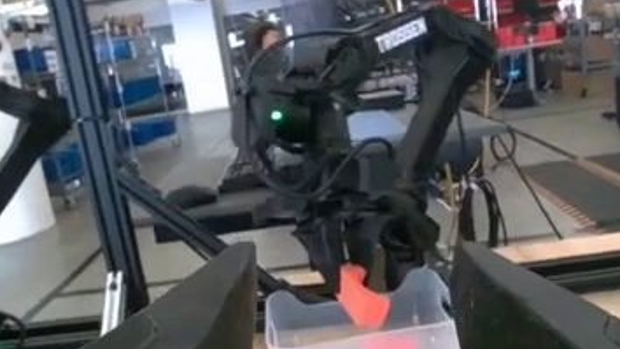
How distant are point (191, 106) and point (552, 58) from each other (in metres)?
3.35

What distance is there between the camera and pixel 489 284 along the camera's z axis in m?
0.09

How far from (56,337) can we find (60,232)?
12.828ft

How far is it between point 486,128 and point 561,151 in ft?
12.44

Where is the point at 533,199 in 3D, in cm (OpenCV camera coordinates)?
(140.8, 15.3, 360.1)

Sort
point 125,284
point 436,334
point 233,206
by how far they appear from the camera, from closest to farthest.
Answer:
1. point 436,334
2. point 125,284
3. point 233,206

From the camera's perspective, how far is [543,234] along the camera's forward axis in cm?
303.2

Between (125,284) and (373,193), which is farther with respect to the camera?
(125,284)

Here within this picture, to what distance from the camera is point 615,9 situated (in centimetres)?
492.1

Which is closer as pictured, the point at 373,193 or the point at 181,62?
the point at 373,193

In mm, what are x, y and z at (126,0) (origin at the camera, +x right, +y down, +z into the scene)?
(-1639, -1554, 5025)

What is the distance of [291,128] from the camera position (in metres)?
0.58

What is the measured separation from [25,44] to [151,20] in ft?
3.65

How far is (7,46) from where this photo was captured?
4037mm

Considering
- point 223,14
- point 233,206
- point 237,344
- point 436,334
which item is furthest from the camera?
point 223,14

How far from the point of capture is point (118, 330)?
6.9 centimetres

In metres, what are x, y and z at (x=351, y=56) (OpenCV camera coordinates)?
(0.044, -0.127, 0.615)

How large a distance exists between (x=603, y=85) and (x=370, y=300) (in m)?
5.38

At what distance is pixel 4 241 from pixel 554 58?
16.017 feet

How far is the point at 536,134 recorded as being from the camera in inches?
198.84

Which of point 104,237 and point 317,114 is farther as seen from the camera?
point 104,237

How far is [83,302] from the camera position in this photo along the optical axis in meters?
3.03

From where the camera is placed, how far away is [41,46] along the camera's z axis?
14.772ft
